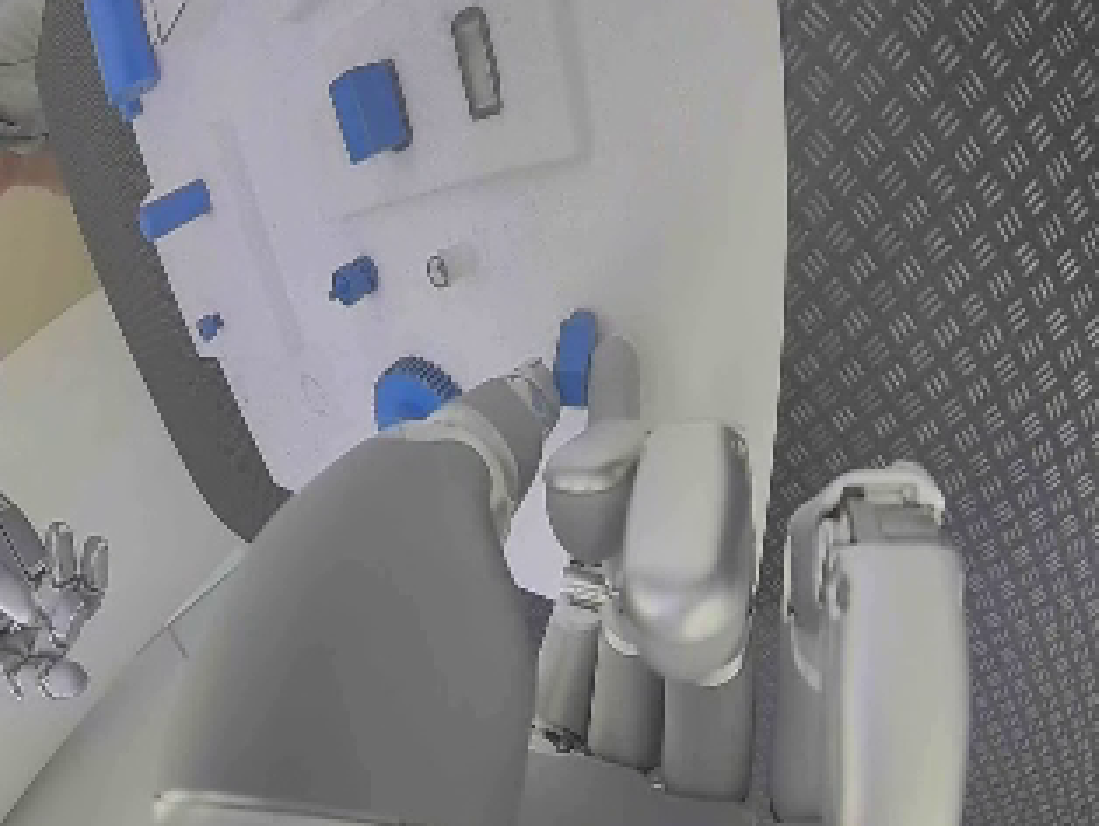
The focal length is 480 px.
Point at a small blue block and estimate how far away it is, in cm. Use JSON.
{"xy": [372, 113], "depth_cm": 12.1}
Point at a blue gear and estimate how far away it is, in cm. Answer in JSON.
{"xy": [411, 386], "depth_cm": 19.4}
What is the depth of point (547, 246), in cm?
13.8
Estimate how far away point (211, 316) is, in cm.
26.5
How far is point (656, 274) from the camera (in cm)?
12.5
